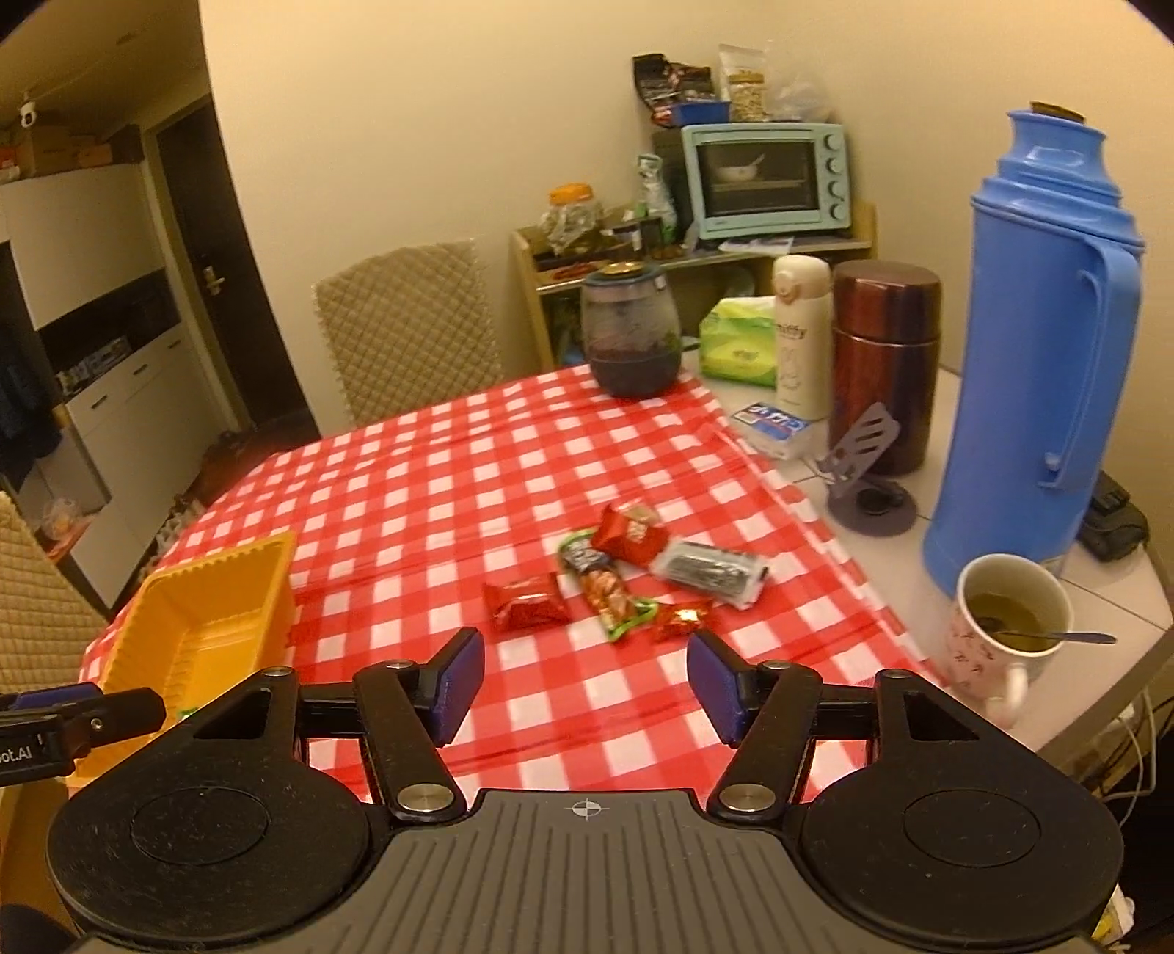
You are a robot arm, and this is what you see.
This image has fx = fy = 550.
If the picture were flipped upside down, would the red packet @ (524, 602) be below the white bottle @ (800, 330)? no
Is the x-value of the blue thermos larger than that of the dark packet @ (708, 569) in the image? yes
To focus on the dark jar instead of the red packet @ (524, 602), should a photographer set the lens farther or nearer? farther
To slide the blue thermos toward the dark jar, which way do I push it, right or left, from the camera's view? left
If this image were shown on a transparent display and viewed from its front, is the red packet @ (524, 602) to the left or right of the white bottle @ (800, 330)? left
